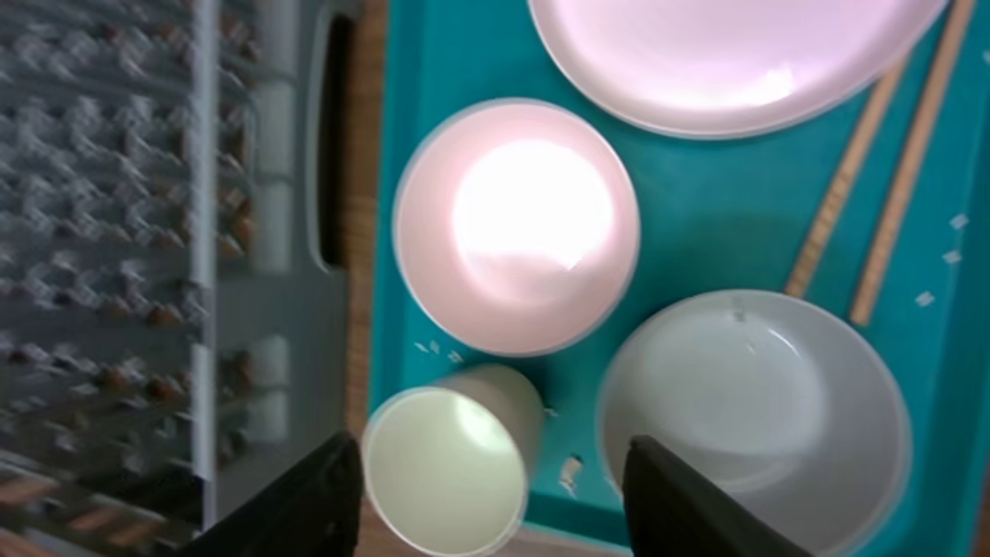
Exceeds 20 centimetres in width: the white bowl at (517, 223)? No.
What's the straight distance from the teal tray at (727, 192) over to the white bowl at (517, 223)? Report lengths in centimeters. 10.8 centimetres.
